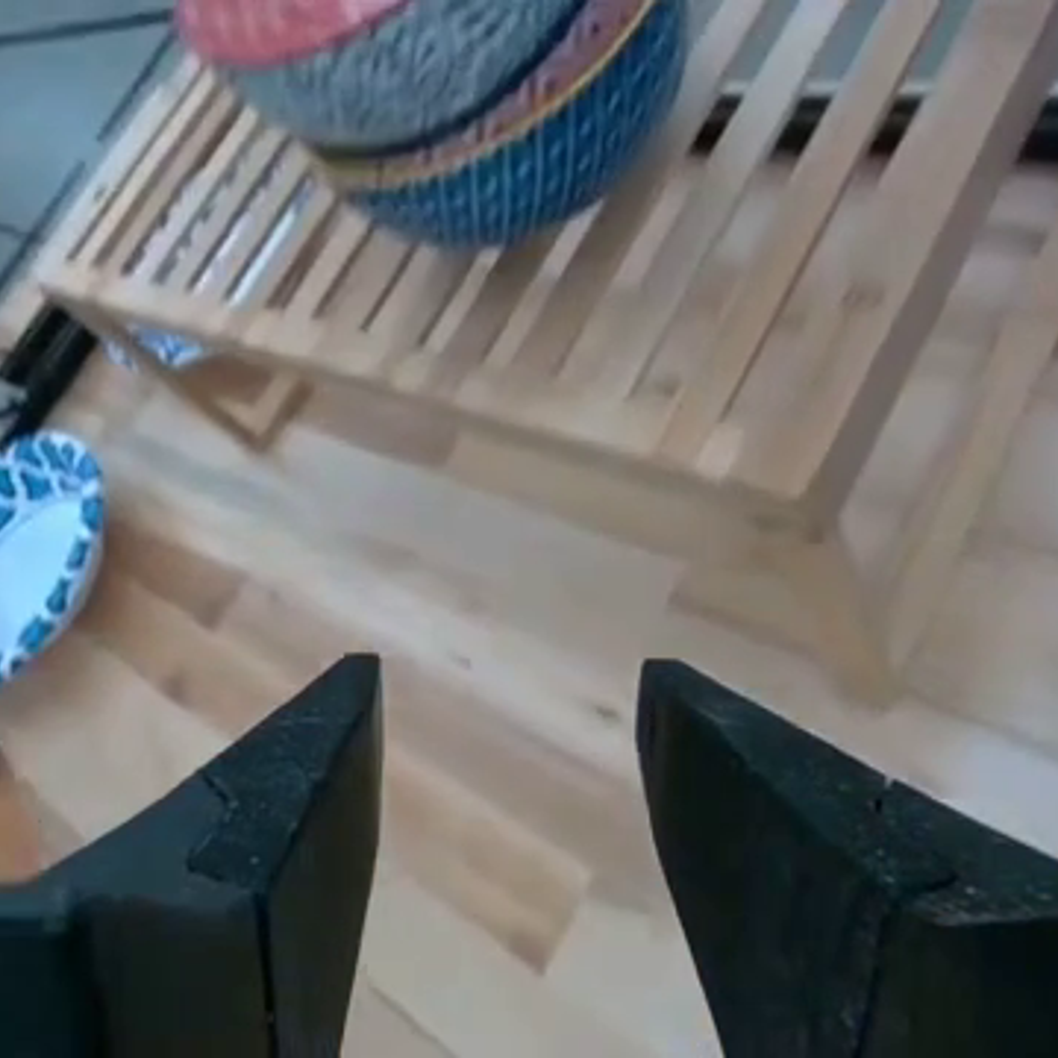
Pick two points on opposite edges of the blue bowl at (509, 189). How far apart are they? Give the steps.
True span ≈ 9.3 cm
Edge pixels: (389, 225), (682, 70)
Apparent span = √((682 - 389)² + (225 - 70)²) = 331 px
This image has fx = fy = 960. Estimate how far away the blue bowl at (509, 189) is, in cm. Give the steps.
Distance from the camera = focal length · true span / apparent span = 960 · 9.3 / 331 = 27.0 cm
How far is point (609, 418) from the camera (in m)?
0.262
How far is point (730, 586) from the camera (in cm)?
40.6
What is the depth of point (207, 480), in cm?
60.9
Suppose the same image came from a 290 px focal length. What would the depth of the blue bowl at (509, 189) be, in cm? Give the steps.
Distance from the camera = focal length · true span / apparent span = 290 · 9.3 / 331 = 8.1 cm
